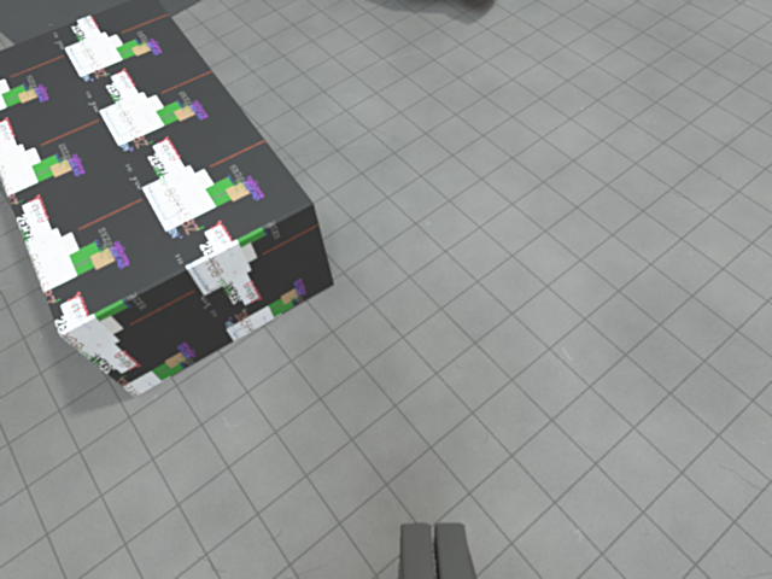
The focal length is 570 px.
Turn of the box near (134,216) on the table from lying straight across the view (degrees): 57
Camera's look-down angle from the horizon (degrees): 59
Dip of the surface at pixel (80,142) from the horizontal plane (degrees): 0
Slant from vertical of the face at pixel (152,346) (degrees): 0
